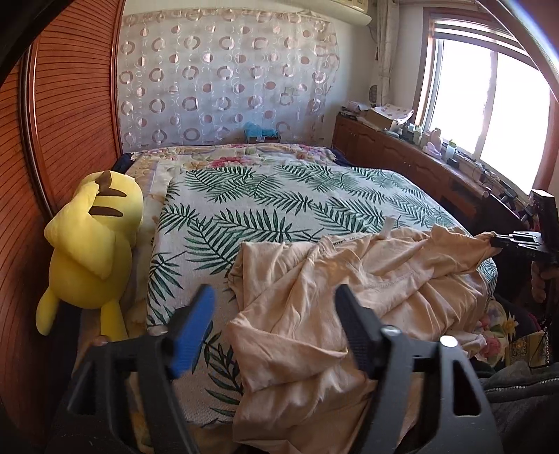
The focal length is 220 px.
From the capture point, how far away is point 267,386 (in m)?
0.14

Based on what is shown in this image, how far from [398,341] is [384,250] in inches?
8.61

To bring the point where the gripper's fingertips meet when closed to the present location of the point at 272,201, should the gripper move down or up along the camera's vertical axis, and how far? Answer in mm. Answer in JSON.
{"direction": "up", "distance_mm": 91}

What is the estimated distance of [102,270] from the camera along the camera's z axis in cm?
30.1

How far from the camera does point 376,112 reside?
5.280 ft

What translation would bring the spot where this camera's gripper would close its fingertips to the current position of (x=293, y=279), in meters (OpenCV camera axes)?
(0.019, 0.009, 0.082)

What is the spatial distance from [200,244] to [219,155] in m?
1.00

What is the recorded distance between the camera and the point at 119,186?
430mm

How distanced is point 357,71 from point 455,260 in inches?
95.02

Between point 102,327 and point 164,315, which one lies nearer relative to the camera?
point 164,315

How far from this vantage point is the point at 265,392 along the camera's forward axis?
0.445 feet

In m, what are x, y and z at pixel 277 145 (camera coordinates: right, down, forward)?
(0.019, -0.603, 1.364)

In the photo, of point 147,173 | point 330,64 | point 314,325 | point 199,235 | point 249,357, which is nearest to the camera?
point 249,357

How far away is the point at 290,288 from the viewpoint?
8.13 inches

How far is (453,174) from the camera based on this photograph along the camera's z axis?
999 mm

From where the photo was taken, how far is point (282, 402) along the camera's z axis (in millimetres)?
131

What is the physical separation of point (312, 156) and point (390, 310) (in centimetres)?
123.6

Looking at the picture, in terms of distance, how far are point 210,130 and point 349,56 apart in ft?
5.46

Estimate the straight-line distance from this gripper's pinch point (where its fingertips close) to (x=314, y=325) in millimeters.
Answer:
73

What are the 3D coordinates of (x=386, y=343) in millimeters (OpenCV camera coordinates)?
(42, 40, 65)

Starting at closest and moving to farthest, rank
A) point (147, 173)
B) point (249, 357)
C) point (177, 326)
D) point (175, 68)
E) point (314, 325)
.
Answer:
point (177, 326)
point (249, 357)
point (314, 325)
point (147, 173)
point (175, 68)

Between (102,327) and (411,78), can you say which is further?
(411,78)

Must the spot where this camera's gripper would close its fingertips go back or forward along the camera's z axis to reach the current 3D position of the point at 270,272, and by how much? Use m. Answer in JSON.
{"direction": "forward", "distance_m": 0.084}

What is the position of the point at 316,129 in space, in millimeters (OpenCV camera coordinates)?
(436, -1115, 2062)

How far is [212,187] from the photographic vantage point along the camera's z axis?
1.256 feet

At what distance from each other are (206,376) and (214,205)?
0.832 ft

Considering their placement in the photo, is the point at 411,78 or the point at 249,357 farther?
the point at 411,78
